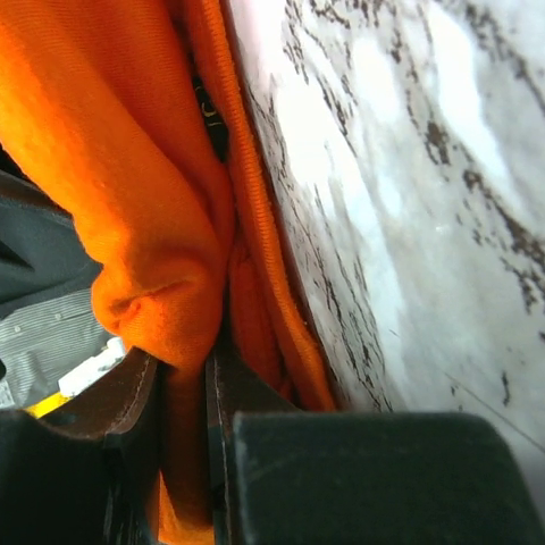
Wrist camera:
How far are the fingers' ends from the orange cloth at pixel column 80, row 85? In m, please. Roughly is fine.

0.08 m

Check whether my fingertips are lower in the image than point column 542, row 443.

no

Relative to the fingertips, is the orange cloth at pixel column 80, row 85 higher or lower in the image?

higher

